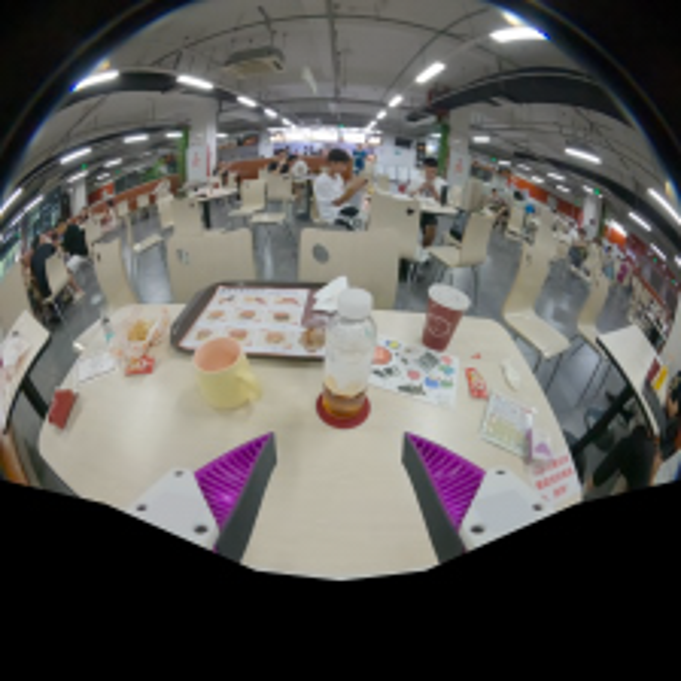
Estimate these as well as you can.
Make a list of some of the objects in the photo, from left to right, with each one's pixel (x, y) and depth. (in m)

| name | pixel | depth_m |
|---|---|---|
| red sauce packet | [138, 366] | 0.449 |
| brown serving tray | [183, 323] | 0.553 |
| beige chair | [196, 262] | 0.830 |
| yellow mug | [226, 378] | 0.368 |
| beige chair | [253, 190] | 3.085 |
| colorful sticker sheet | [262, 320] | 0.596 |
| clear plastic bottle | [351, 338] | 0.314 |
| beige chair | [369, 259] | 0.882 |
| beige chair | [396, 217] | 1.677 |
| colorful sticker sheet | [421, 372] | 0.505 |
| red paper cup | [445, 308] | 0.485 |
| beige chair | [472, 250] | 1.758 |
| red sauce packet | [475, 381] | 0.488 |
| colorful sticker sheet | [506, 424] | 0.401 |
| beige chair | [518, 308] | 1.347 |

